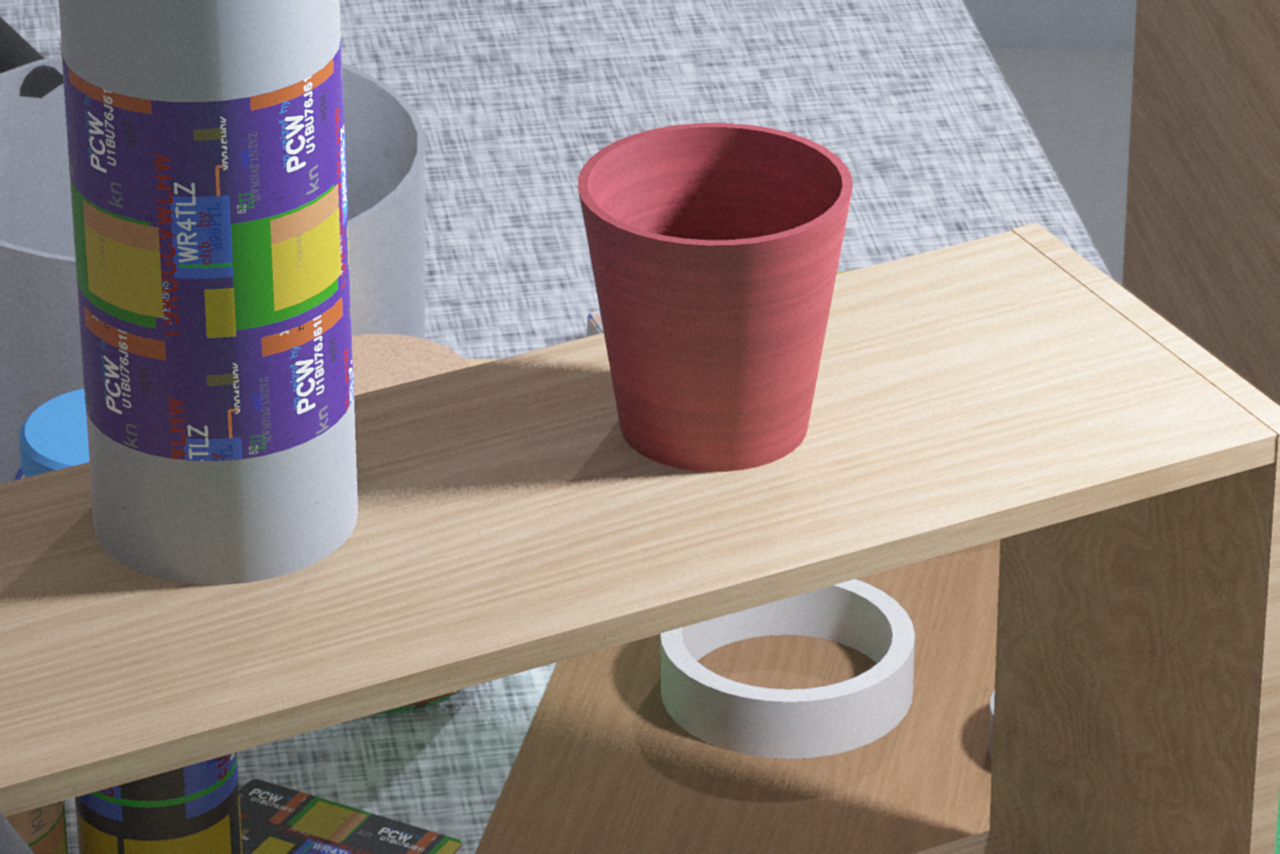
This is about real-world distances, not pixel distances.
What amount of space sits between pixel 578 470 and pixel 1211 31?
1200 millimetres

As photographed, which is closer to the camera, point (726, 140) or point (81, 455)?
point (726, 140)

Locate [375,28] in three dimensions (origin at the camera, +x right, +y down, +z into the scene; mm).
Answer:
(-123, -185, 2281)

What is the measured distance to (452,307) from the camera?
6.690 ft

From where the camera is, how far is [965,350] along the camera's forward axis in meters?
1.50

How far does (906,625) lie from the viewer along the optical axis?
1771mm

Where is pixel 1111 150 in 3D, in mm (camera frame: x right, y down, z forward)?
(389, -228, 4047)

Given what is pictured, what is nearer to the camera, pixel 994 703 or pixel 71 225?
pixel 994 703

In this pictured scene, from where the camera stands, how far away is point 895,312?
59.91 inches

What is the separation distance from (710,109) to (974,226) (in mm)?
161

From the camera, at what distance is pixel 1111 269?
3862 mm

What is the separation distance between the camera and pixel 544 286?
205.5 centimetres

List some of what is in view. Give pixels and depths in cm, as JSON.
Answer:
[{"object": "cup", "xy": [714, 306], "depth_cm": 139.8}]

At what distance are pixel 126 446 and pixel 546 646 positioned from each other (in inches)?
5.12

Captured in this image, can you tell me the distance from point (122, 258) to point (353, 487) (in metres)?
0.11

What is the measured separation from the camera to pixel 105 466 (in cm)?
138.0

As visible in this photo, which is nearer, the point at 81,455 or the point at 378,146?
the point at 81,455

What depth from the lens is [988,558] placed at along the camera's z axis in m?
1.86
